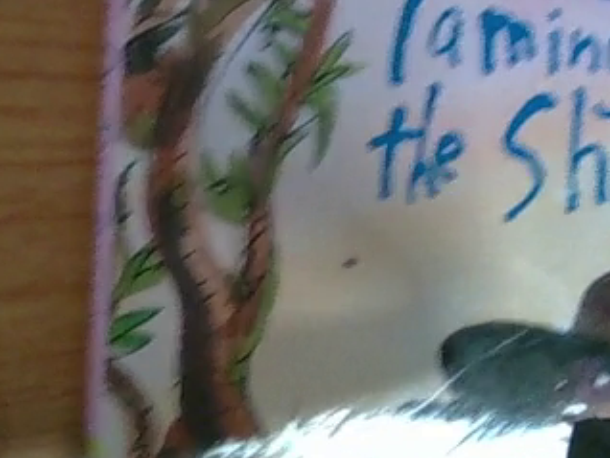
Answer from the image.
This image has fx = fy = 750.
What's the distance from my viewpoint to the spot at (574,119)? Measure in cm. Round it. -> 11
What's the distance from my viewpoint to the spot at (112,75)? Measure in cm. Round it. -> 9
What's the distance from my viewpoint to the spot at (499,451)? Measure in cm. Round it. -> 12
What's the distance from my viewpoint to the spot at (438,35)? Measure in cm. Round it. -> 10
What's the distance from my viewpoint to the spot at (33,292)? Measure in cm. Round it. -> 9
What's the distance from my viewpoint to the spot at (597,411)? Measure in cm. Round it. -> 12
